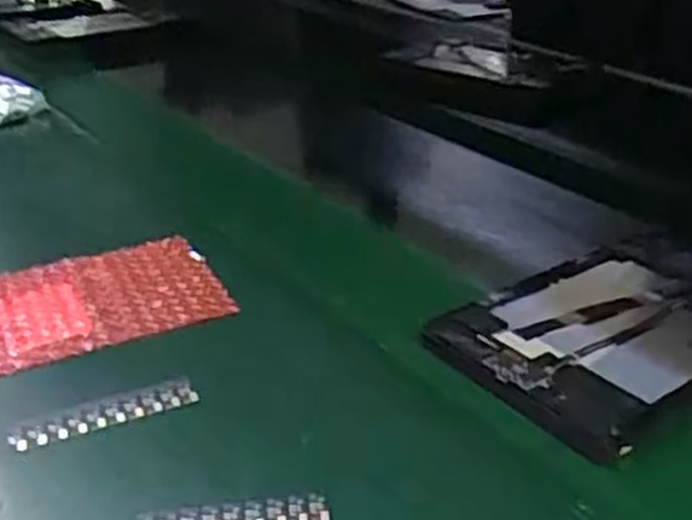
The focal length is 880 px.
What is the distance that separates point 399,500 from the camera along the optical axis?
0.438 meters

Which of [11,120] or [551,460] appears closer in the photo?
[551,460]

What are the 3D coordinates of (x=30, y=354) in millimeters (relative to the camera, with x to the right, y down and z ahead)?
(-192, 58, 558)

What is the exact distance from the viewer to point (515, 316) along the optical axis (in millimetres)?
560

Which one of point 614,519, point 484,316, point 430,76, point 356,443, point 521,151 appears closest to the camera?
point 614,519

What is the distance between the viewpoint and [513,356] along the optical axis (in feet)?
1.702

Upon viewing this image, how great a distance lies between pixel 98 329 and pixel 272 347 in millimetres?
112

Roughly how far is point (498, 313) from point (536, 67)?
0.684 m

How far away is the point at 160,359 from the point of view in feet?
1.819

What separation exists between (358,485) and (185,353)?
6.33 inches

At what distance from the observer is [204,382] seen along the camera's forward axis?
0.527m

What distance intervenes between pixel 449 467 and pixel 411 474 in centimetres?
2.1

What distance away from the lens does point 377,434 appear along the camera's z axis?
0.480 meters

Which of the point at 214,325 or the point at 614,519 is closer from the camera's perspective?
the point at 614,519

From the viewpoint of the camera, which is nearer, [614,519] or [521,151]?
[614,519]

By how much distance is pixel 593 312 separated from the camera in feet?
1.846

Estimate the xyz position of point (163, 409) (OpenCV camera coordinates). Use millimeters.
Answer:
(-102, 84, 507)

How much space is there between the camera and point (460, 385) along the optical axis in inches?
20.12

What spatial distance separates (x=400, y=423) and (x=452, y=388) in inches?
1.64

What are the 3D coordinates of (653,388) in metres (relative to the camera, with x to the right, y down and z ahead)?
(0.174, 0.072, 0.486)

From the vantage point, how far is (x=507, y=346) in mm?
530

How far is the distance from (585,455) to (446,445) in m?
0.073

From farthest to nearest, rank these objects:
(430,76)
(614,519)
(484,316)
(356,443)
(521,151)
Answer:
(430,76) > (521,151) > (484,316) > (356,443) > (614,519)
